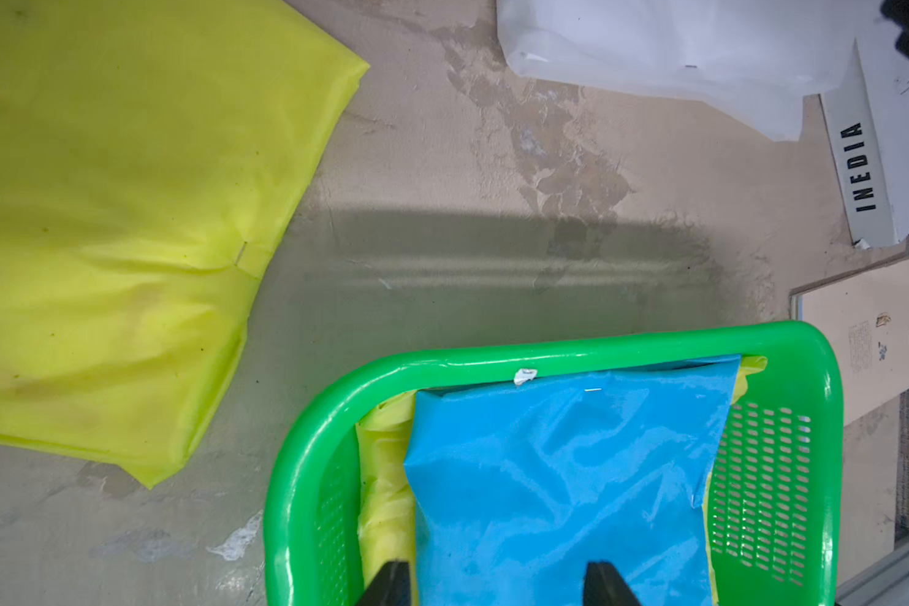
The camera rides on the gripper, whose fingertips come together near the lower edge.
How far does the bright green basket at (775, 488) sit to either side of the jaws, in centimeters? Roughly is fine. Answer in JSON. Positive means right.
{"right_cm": 21}
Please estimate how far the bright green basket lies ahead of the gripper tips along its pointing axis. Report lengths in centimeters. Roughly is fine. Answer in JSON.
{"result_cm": 18}
